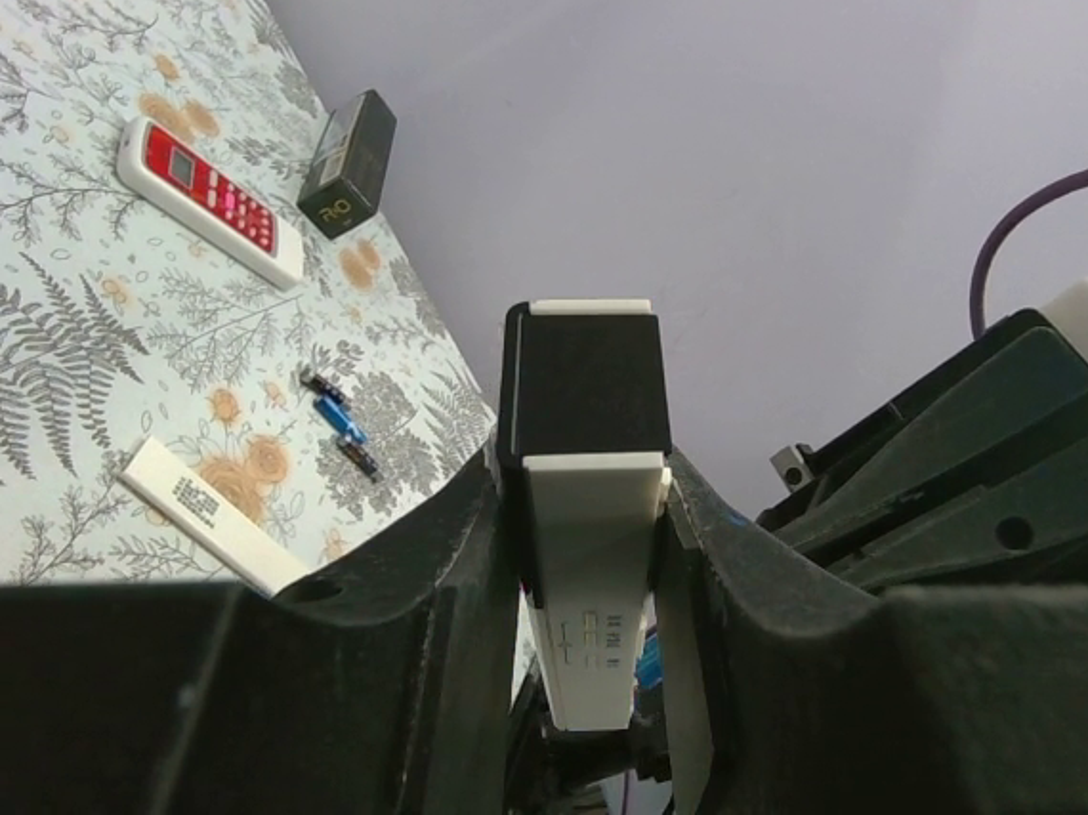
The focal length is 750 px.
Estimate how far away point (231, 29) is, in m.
0.62
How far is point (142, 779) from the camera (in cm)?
3.0
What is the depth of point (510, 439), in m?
0.10
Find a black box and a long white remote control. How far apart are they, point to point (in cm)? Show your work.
Black box: at (340, 193), depth ≈ 58.5 cm
Long white remote control: at (155, 472), depth ≈ 34.8 cm
Difference in the image plane ≈ 18.4 cm
Depth difference = 58.5 − 34.8 = 23.7 cm
Distance = √(difference in the image plane² + depth difference²) = √(18.4² + 23.7²) = 30.0 cm
